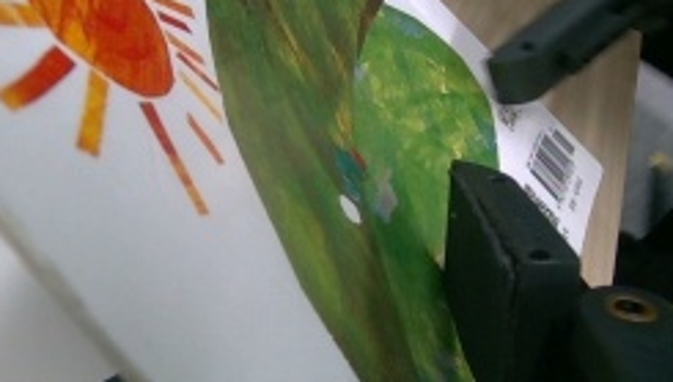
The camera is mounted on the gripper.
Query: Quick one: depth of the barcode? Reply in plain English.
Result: The barcode appears at a camera distance of 20.3 cm.
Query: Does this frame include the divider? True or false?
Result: false
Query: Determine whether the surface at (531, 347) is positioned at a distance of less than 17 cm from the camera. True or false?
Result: true
